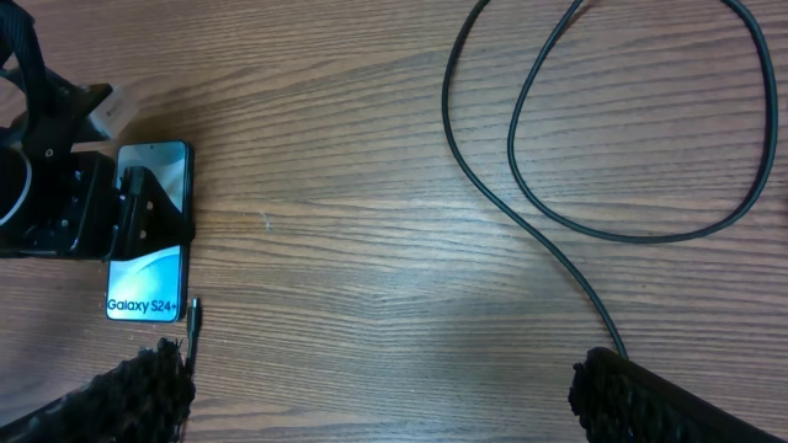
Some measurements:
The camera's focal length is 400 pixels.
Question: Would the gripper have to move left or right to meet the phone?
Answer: left

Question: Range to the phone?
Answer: 0.336 m

